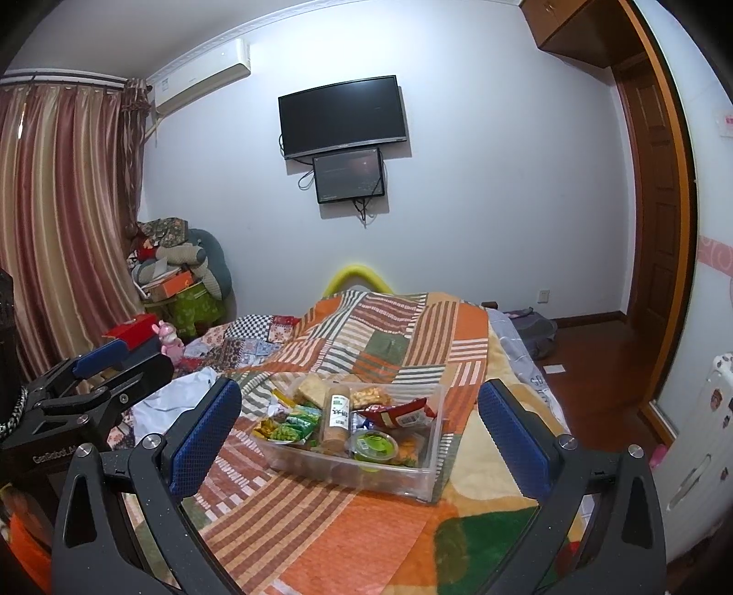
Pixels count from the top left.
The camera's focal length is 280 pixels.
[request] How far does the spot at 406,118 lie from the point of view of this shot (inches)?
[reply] It's roughly 54.4 in from the lens.
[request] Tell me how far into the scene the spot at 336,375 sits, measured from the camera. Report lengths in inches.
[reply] 25.7 in from the camera.
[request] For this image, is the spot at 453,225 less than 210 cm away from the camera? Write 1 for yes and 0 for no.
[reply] 1
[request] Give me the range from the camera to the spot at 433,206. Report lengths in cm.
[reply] 155.2 cm or so.
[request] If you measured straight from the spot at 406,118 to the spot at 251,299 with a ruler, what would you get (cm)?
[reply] Best guess: 157.4 cm.
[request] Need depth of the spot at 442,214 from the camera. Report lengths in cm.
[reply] Maybe 156.3 cm.
